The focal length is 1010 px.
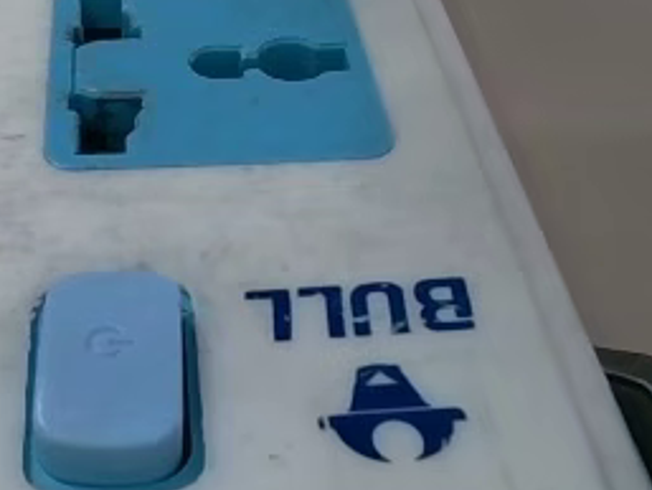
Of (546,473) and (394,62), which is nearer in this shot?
(546,473)

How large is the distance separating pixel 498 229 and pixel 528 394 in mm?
16

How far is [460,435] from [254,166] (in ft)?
0.096

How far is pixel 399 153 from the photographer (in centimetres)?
8.8

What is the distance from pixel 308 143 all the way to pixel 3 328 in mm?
32

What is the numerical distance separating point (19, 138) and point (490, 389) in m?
0.045

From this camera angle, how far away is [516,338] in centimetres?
7.5

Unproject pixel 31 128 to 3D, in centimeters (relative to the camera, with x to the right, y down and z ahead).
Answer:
(-2.6, -1.0, 8.6)

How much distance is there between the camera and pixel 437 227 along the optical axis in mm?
82

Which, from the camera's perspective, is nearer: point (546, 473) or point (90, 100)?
point (546, 473)

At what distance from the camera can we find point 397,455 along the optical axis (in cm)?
6.8

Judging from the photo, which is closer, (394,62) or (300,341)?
(300,341)

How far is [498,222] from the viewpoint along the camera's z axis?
8.4cm

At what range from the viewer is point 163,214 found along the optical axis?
8.0cm

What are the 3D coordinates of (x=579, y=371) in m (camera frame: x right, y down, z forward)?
(0.017, 0.009, 0.074)

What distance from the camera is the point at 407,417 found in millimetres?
70

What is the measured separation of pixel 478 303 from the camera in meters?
0.077

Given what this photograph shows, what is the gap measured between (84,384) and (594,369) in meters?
0.036

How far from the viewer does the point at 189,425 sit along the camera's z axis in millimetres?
67

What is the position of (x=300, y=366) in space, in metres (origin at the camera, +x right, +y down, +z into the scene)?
(-0.002, 0.009, 0.071)
